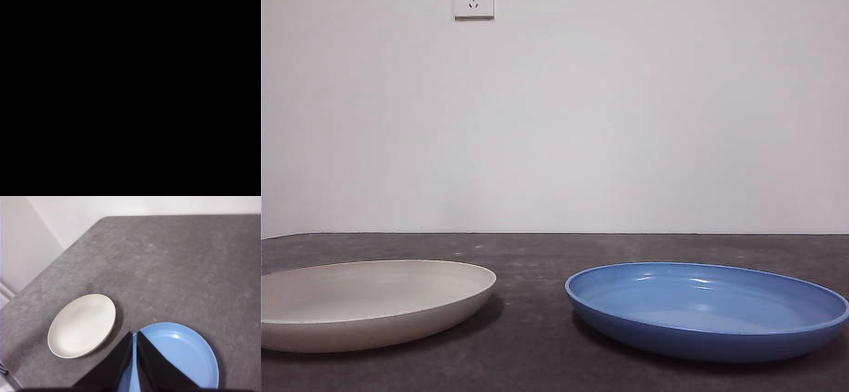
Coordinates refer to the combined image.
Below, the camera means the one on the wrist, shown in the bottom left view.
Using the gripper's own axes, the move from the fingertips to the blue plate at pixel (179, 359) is 9.2 centimetres right, 18.6 centimetres down and 19.4 centimetres forward.
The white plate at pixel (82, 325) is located 42.6 centimetres from the end effector's fingertips.
